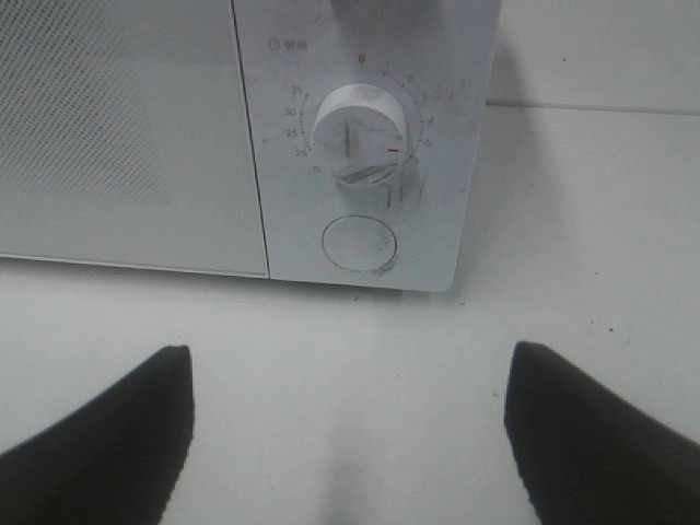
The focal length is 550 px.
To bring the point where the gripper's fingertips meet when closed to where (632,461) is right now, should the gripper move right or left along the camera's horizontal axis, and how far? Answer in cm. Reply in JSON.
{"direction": "right", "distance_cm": 3.8}

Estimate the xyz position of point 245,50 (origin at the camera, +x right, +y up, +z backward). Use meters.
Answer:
(-0.039, 0.071, -0.205)

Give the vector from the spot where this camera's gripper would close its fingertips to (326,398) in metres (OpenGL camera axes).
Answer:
(-0.011, -0.040, -0.128)

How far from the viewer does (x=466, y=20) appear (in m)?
0.19

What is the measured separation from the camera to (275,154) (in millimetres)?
233

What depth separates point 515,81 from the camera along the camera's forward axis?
0.52 metres

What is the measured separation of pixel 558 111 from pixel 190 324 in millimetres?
367

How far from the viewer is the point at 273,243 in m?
0.27

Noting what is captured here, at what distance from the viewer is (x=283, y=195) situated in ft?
0.81

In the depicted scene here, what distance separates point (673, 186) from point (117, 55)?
0.37 metres

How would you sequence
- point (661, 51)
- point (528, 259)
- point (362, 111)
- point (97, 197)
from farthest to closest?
point (661, 51) > point (528, 259) > point (97, 197) > point (362, 111)

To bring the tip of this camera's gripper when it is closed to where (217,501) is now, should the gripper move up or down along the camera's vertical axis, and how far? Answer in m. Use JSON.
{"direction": "down", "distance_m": 0.069}

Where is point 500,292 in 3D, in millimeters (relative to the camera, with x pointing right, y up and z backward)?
(84, -28, -304)

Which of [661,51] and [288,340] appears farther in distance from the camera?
[661,51]

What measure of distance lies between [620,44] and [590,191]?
31.0cm

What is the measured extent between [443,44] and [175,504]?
0.650ft

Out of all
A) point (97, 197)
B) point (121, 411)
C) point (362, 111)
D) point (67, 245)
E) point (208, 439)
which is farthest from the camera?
point (67, 245)

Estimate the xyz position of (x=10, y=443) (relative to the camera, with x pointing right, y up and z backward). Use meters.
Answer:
(-0.141, -0.084, -0.229)

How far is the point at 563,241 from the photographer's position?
34.1cm

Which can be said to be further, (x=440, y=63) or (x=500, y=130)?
(x=500, y=130)

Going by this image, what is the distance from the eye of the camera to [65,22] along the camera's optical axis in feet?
0.68

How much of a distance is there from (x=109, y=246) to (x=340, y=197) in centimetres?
12.6

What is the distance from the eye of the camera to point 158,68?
0.21 meters

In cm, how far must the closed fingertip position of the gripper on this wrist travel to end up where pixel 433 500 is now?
12.1

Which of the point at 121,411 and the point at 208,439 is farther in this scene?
the point at 208,439

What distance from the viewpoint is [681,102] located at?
491 millimetres

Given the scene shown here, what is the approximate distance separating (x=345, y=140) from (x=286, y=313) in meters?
0.12
